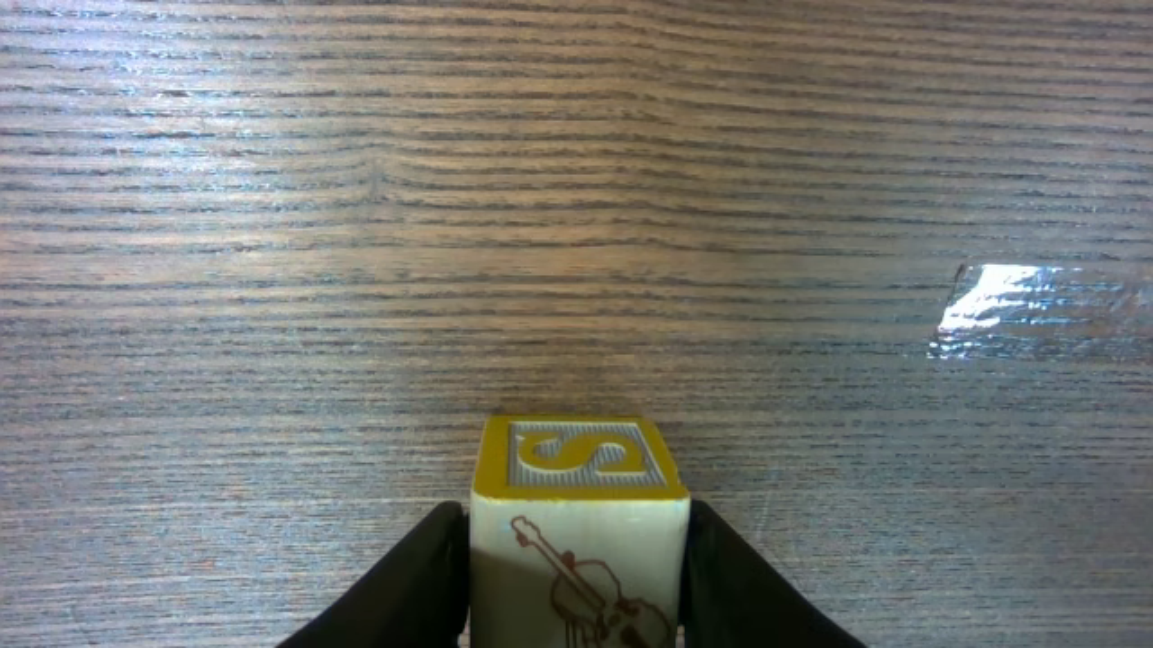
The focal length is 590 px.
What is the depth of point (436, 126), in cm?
9.4
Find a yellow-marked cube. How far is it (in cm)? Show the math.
Position in the image: (579, 521)
Endpoints: (471, 531), (685, 531)
Size in pixels = 685 - 471 = 214 px
Actual size: about 2.9 cm
Depth = focal length * actual size / size in pixels = 590 * 2.9 / 214 = 8.0 cm
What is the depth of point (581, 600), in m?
0.08
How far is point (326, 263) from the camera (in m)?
0.10
